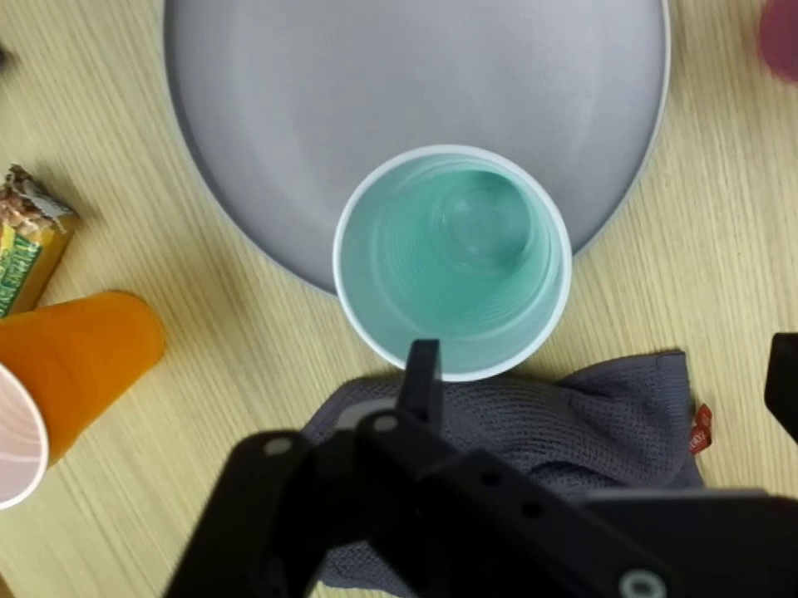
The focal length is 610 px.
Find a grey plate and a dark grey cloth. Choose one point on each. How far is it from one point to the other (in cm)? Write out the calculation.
Grey plate: pixel (321, 84), depth ≈ 33.2 cm
Dark grey cloth: pixel (590, 433), depth ≈ 34.6 cm
Gap in the image plane ≈ 24.4 cm
Depth gap = 34.6 − 33.2 = 1.4 cm
Distance = √(gap in the image plane² + depth gap²) = √(24.4² + 1.4²) = 24.4 cm
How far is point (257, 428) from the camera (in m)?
0.41
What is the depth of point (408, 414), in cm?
12.1
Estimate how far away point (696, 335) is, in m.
0.36
